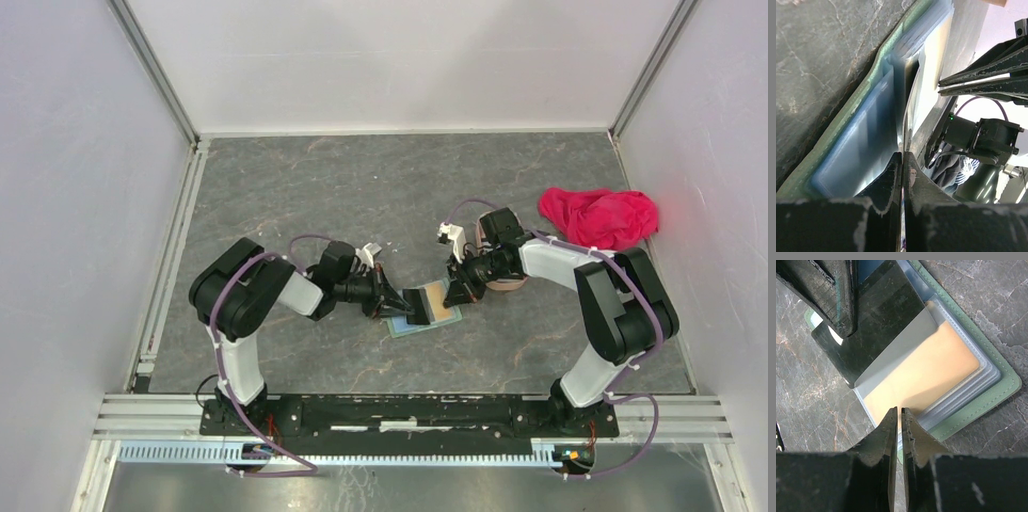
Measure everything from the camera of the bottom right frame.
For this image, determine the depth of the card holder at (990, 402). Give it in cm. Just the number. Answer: 13.4
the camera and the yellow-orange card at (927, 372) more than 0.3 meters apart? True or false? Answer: false
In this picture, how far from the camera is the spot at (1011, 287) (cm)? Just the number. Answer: 13.1
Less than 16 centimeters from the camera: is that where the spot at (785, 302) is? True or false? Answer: false
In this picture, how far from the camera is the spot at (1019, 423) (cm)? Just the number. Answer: 13.7
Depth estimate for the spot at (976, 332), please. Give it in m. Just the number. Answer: 0.144
